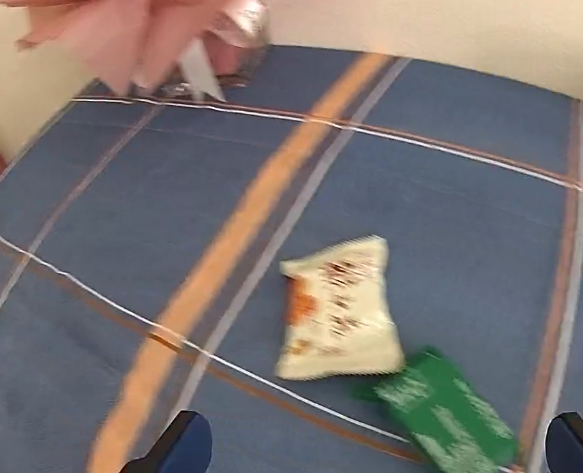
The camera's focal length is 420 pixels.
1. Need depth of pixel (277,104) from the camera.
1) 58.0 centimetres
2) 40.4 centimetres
2
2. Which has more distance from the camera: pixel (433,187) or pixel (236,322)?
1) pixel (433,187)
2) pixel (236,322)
1
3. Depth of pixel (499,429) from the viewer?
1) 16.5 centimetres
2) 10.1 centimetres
1
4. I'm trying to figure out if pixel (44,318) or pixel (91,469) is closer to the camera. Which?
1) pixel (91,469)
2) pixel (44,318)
1
